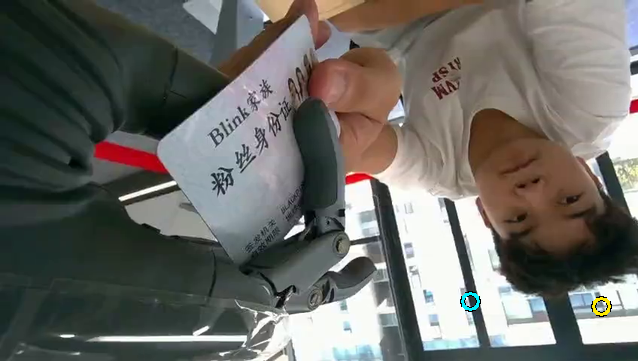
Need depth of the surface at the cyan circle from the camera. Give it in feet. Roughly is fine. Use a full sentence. From the lens, the surface at the cyan circle is about 9 ft away.
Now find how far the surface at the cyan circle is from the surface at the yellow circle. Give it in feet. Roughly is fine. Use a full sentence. The actual distance between the surface at the yellow circle and the surface at the cyan circle is close to 3 ft.
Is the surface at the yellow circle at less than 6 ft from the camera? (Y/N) N.
